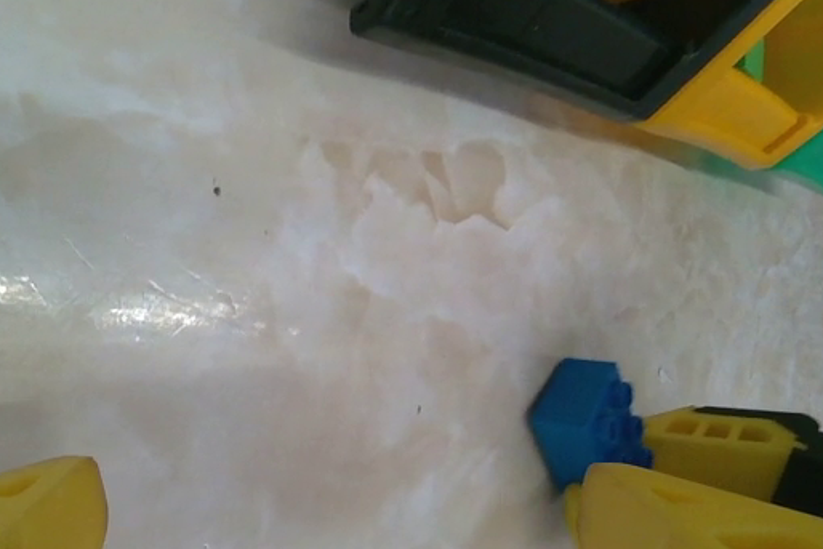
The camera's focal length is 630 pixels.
Which way is the blue lego at [583, 424] from the gripper, left or right?
right
Approach-axis distance from fingertips to the blue lego at [583, 424], please. In centimetres, please. Number only.
9.0
